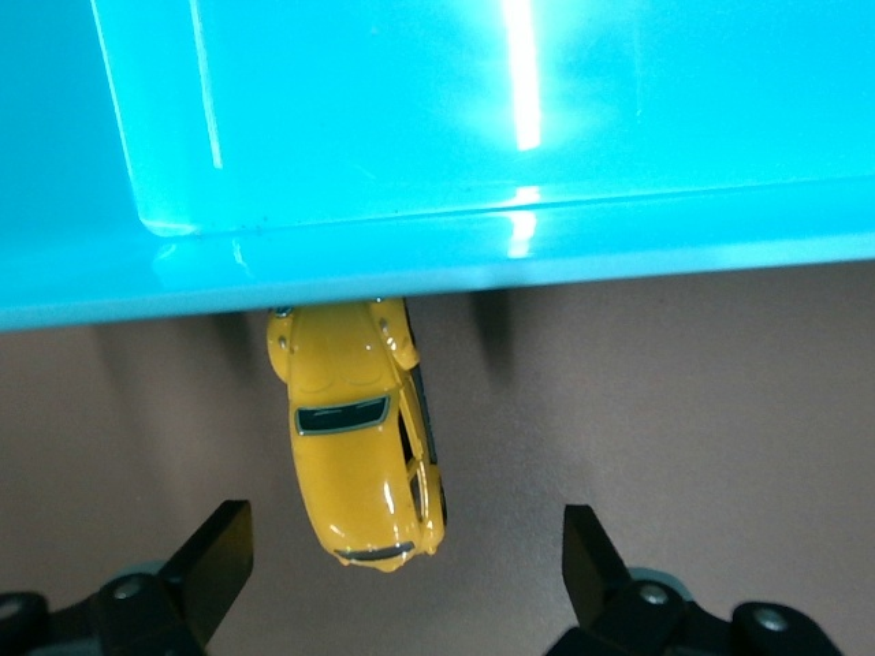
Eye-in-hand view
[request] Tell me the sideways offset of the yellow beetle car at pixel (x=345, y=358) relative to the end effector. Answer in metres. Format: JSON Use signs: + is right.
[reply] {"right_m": -0.021}
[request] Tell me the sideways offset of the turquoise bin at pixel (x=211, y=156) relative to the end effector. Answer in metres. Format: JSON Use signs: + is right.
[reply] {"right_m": -0.066}
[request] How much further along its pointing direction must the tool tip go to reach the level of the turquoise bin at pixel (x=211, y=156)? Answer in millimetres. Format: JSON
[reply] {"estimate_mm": 21}
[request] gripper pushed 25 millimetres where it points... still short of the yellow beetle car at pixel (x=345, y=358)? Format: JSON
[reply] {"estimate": false}
